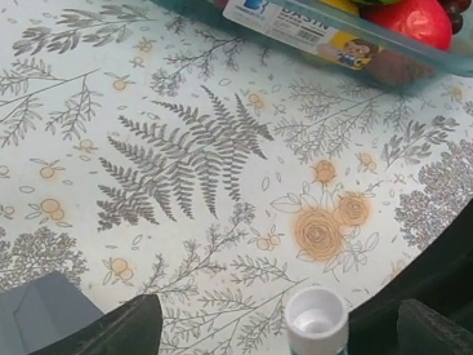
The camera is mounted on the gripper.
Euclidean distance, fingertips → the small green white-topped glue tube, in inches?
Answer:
0.5
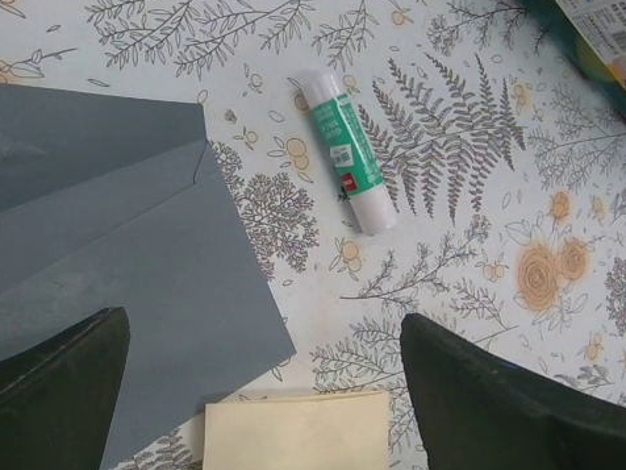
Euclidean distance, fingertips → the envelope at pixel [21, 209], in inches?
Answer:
4.4
